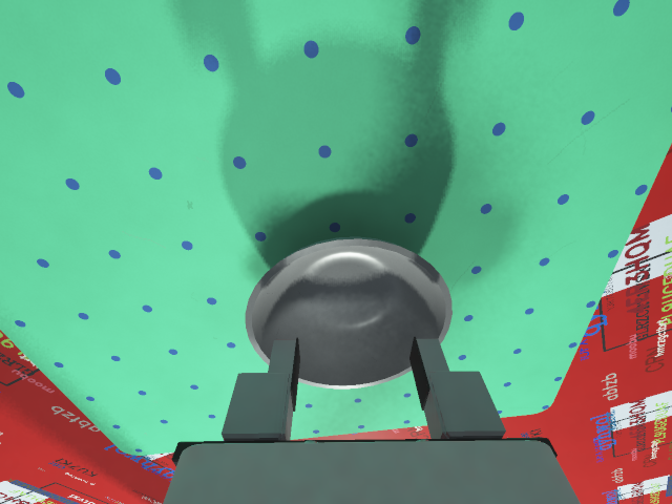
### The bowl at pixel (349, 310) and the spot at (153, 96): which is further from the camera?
The bowl at pixel (349, 310)

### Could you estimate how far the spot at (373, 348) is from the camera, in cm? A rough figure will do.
18 centimeters

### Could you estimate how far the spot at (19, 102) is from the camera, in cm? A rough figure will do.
12 centimeters

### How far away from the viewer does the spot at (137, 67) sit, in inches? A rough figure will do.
4 inches

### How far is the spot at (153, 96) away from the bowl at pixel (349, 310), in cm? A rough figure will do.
13 centimeters

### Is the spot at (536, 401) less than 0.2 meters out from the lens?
No

